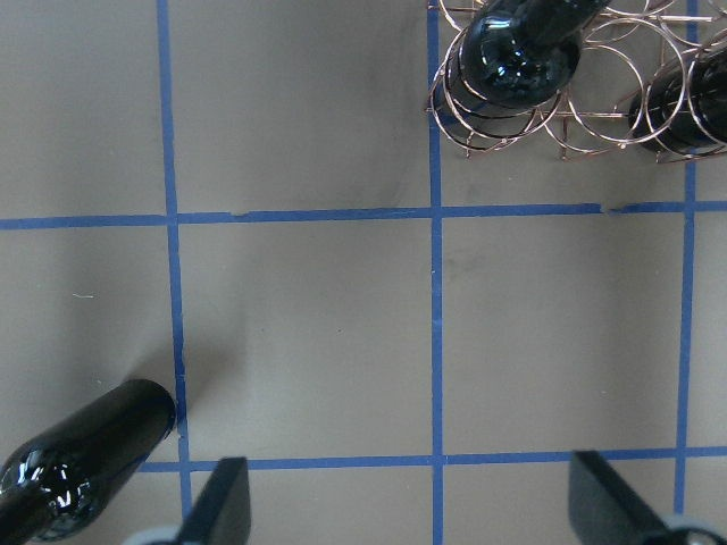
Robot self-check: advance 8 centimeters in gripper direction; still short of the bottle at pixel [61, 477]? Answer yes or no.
Yes
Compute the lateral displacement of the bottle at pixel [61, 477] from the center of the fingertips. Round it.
Roughly 21 centimeters to the left for the bottle at pixel [61, 477].
